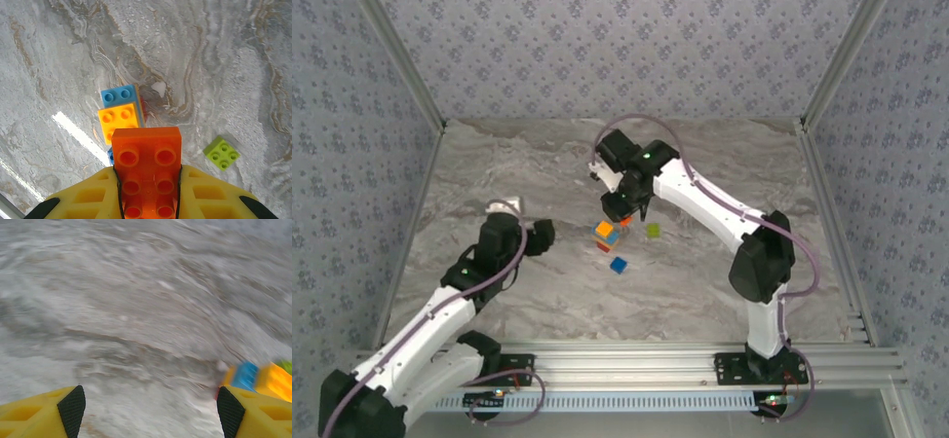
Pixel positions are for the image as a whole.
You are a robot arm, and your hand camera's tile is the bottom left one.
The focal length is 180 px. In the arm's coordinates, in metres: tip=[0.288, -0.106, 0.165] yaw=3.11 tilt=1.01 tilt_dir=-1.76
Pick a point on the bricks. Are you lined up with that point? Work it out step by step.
Bricks: pixel (245, 375)
Spot straight below the gripper: (120, 419)
Offset right in the image ≈ 0.129 m
Offset up in the image ≈ 0.041 m
Image right, in the arm's axes = (cos(yaw), sin(yaw)) = (cos(3.11), sin(3.11)) = (-1.000, 0.032)
Image up, in the arm's axes = (-sin(yaw), cos(yaw)) = (-0.032, -1.000)
Move = offset right · image right + offset up · image up = 0.129 · (-1.000, 0.032) + 0.041 · (-0.032, -1.000) = (-0.130, -0.037) m
New position = tip + move = (0.288, -0.106) + (-0.130, -0.037) = (0.158, -0.143) m
Distance to move = √((-0.130)² + (-0.037)²) = 0.135 m
Lined up (within 0.02 m)? 0.135 ≥ 0.02, so no
